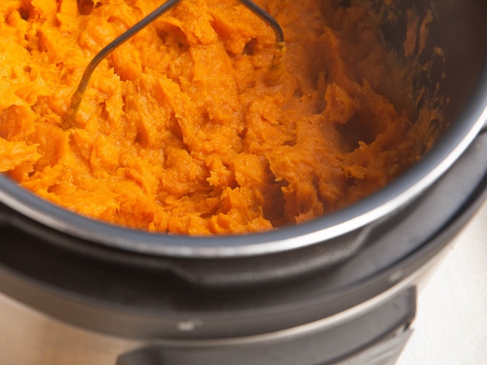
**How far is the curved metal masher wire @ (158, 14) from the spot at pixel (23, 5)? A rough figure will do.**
87 millimeters

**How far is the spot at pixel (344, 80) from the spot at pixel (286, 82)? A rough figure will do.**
24 millimeters

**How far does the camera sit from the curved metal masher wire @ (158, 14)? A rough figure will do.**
348 millimeters

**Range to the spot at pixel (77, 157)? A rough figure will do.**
381 millimeters

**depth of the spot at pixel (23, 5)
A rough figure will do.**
414 millimeters

